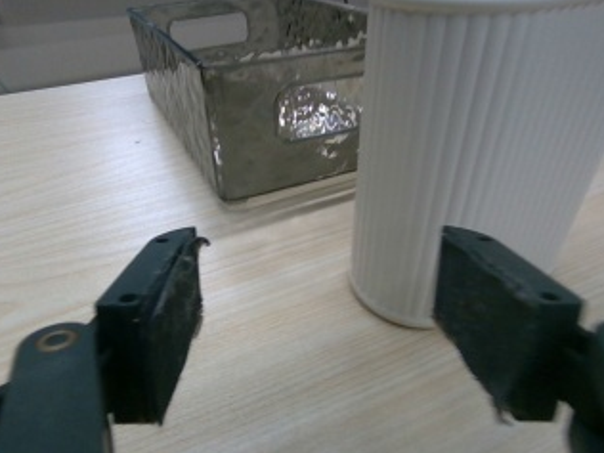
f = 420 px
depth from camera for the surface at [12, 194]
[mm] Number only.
254
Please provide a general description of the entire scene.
A white, ribbed, cylindrical object stands on a pale wood-grain surface, close to the open black jaws of a gripper. Behind it is a shiny, greyish, open-topped container with a textured surface and cut-out openings in its sides.
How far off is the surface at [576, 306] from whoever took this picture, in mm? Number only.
67
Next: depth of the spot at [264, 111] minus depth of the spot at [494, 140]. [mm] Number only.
89
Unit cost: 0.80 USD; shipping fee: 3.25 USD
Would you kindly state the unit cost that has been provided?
The unit cost provided is 0.80 USD.
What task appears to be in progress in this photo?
The gripper appears to be positioned with its jaws open near an object on the table, possibly in order to grasp it.
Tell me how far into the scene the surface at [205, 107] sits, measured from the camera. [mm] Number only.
202
